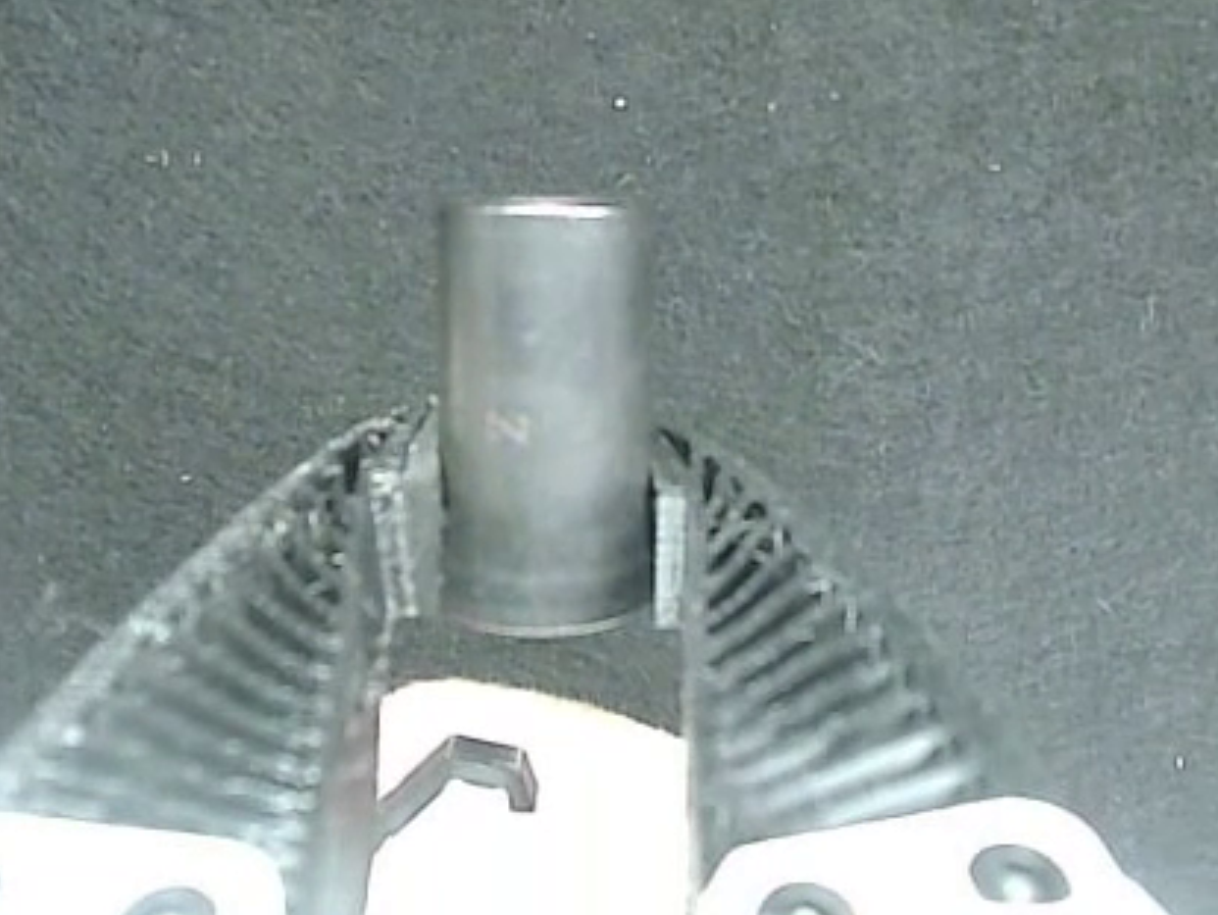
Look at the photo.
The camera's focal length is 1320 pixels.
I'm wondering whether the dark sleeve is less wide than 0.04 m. Yes
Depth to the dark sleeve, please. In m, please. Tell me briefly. About 0.111 m.
